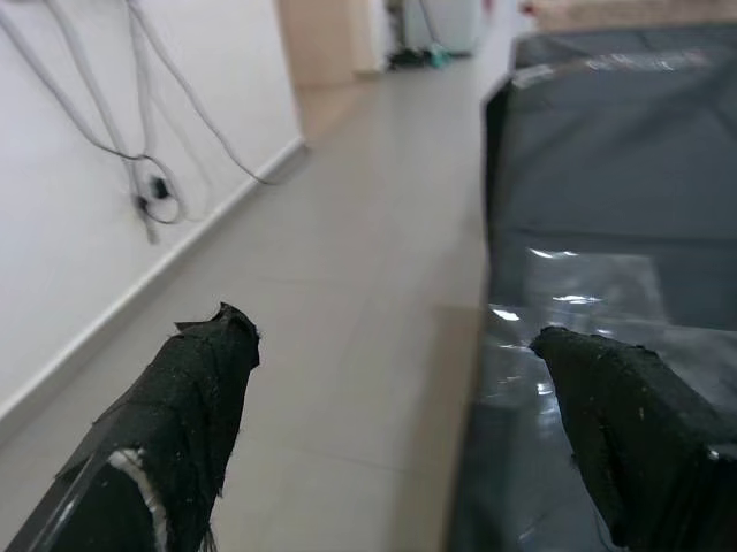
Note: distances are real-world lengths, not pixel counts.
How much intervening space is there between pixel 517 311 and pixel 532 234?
68 millimetres

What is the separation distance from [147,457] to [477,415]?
12.8 cm

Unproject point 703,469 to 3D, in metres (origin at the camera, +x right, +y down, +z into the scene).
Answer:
(0.042, 0.024, 0.059)

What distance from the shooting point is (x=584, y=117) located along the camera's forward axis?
38.0cm

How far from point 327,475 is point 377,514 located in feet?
0.393

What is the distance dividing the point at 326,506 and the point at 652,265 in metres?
0.771

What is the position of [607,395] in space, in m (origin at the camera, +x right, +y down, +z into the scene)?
(0.039, 0.019, 0.078)

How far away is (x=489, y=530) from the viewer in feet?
0.434

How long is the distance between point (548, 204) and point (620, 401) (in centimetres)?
22.9

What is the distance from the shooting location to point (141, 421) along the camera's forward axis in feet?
0.204

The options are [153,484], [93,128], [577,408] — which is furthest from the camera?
[93,128]

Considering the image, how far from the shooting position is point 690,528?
0.062 m

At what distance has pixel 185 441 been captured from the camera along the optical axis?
0.067 meters

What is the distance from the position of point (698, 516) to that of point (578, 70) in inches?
19.95

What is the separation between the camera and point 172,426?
0.211ft

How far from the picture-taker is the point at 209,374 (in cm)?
7.6

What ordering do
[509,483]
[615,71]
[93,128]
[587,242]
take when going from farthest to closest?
[93,128] > [615,71] > [587,242] > [509,483]

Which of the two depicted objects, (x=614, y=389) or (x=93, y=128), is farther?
(x=93, y=128)

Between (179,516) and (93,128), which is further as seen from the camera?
(93,128)

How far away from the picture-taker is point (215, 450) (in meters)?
0.078

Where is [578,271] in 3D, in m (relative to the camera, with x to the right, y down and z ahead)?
(0.100, -0.003, 0.226)

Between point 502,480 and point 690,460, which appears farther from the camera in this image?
point 502,480

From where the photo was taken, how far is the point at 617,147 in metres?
0.334
